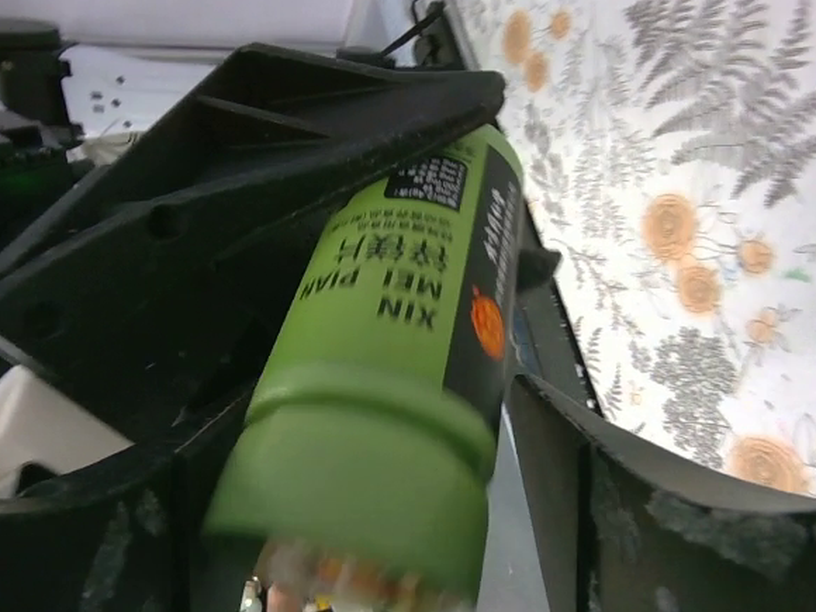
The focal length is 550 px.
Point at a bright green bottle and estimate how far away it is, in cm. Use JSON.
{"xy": [359, 469], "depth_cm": 8.2}
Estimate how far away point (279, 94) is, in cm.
15.4
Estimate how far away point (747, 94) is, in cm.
27.4
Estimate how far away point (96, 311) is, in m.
0.121
